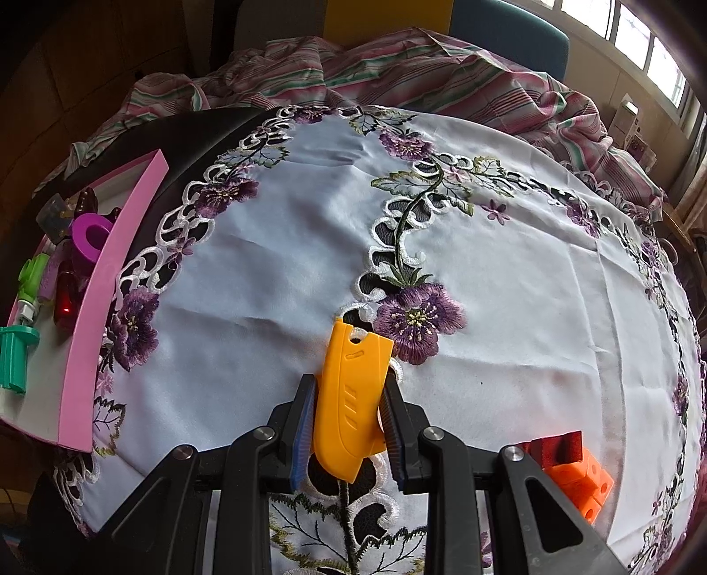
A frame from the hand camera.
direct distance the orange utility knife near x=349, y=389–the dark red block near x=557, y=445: 106mm
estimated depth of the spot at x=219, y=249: 178mm
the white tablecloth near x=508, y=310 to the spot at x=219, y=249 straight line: 211mm
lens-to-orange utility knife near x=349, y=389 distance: 109mm
